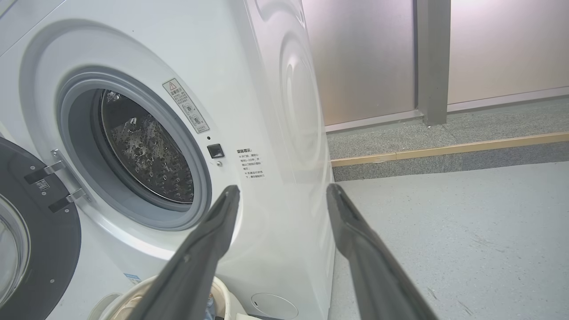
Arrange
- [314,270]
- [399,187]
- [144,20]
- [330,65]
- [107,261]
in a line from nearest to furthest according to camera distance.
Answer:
[144,20] → [314,270] → [107,261] → [399,187] → [330,65]

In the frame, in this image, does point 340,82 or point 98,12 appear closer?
point 98,12

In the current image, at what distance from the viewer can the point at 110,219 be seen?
530 millimetres

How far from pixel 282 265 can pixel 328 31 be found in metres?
1.047

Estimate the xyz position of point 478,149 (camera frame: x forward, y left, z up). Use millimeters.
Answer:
(810, -748, 36)

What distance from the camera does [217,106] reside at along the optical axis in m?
0.286

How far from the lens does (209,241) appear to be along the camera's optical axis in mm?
76

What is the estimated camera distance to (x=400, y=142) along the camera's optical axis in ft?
3.211

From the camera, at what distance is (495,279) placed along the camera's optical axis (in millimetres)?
495

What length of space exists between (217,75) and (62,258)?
0.543 meters

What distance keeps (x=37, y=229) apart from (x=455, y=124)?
4.685ft

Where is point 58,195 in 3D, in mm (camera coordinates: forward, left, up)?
(452, 480, -79)

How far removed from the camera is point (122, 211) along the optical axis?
0.489 meters

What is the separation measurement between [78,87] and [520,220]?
3.656 ft

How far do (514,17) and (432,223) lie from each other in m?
0.933

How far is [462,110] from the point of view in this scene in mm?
1010

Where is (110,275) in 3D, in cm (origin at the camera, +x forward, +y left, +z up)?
(62.7, 50.8, -34.6)

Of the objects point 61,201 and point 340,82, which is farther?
point 340,82

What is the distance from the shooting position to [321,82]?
114.5 centimetres

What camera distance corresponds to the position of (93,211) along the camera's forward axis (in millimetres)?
522

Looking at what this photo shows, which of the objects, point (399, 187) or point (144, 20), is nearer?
point (144, 20)

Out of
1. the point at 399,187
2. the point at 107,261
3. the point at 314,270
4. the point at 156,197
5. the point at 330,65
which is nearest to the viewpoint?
the point at 314,270

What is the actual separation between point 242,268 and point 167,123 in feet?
1.027
